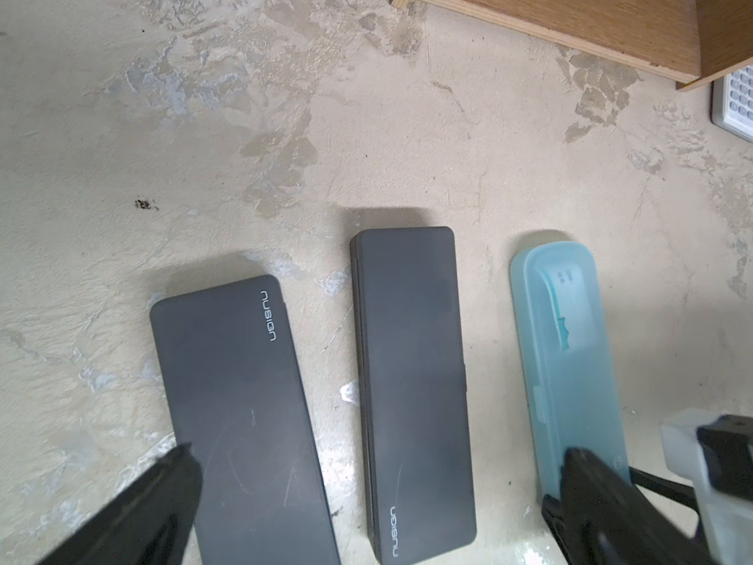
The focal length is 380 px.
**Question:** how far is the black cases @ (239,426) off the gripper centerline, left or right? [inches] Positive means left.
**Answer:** 3

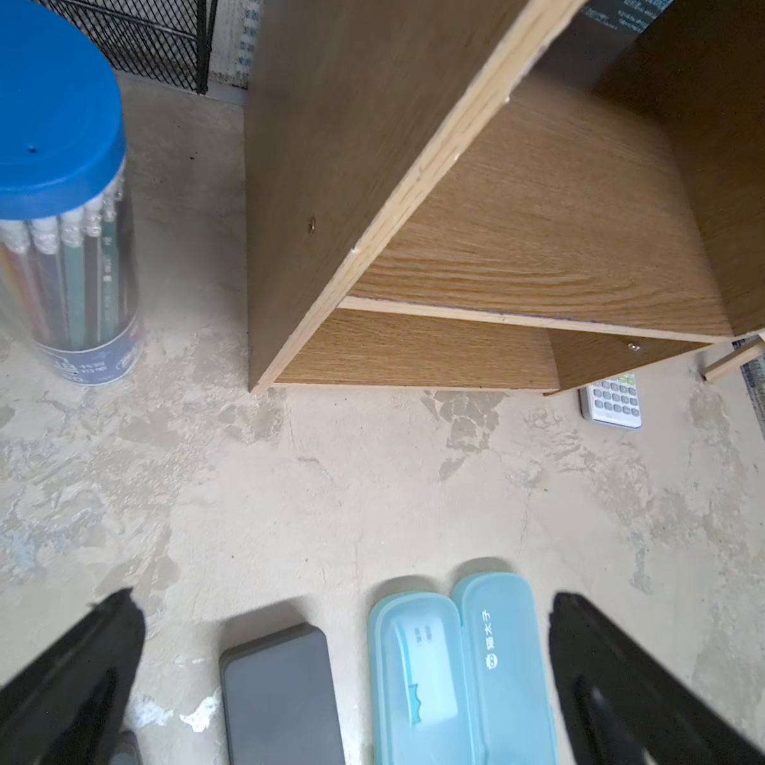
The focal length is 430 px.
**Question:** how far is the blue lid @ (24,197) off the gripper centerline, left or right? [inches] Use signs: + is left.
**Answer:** 4

